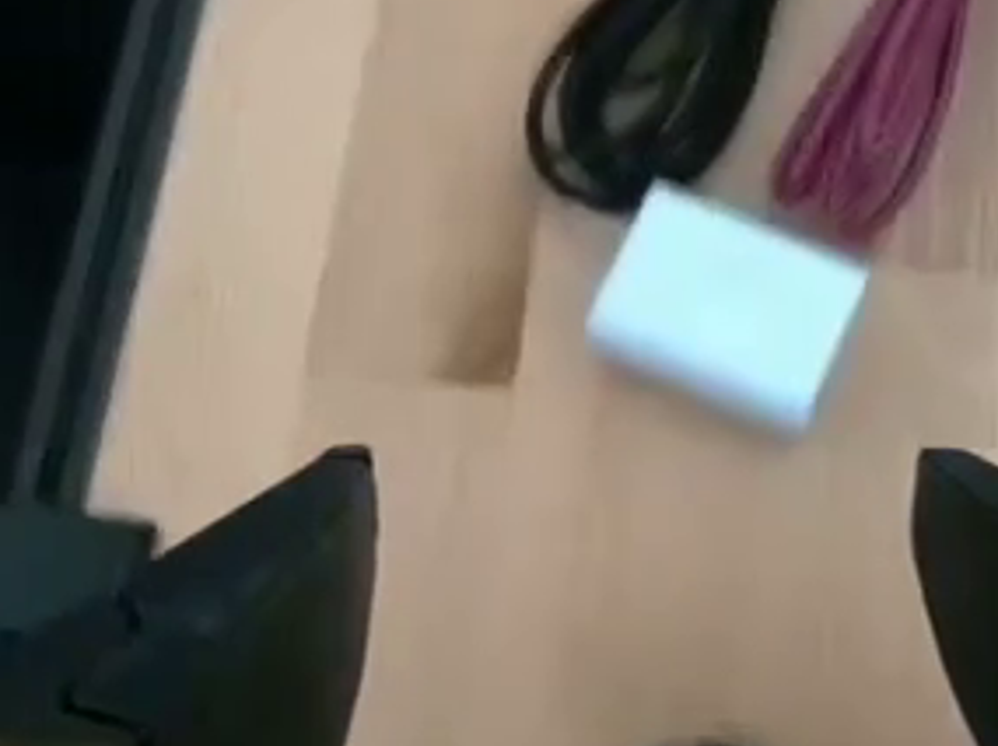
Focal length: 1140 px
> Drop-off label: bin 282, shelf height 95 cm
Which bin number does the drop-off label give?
Bin 282
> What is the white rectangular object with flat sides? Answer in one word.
Block
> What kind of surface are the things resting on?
A light wooden surface
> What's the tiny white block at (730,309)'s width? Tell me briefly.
Maybe 4.4 cm.
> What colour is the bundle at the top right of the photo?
The bundle at the top right is a pinkish purple.
